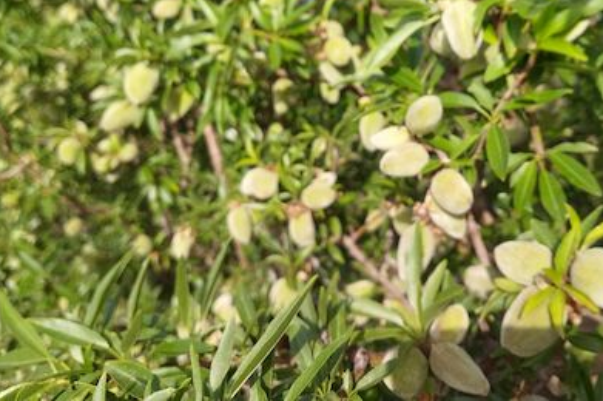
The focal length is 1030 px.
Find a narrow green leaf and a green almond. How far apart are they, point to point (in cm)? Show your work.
Narrow green leaf: pixel (267, 341), depth ≈ 43.5 cm
Green almond: pixel (528, 327), depth ≈ 54.6 cm
Offset in the image plane ≈ 13.0 cm
Depth offset = 54.6 - 43.5 = 11.1 cm
Straight-line distance = √(offset in the image plane² + depth offset²) = √(13.0² + 11.1²) = 17.1 cm
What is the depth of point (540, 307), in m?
0.55
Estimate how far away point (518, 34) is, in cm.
62.9
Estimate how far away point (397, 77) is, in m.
0.68
